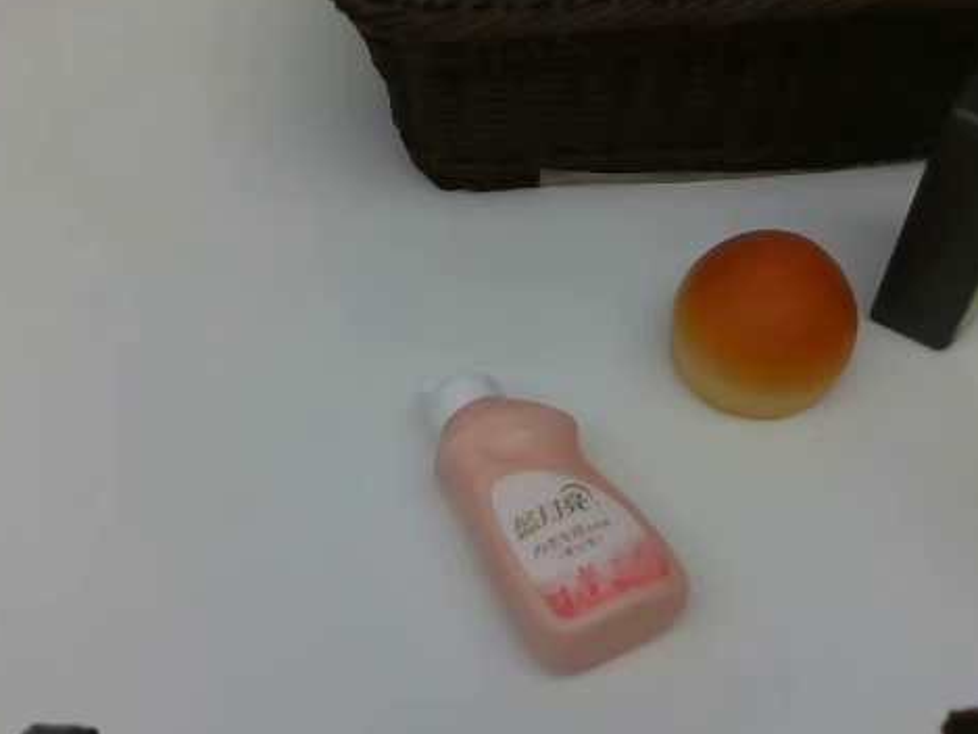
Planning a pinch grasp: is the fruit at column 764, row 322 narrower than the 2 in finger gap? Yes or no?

no

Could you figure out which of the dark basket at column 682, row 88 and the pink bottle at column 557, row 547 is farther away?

dark basket

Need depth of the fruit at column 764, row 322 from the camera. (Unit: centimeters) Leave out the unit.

44.8

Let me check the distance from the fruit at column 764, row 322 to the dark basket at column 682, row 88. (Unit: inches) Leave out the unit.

4.7

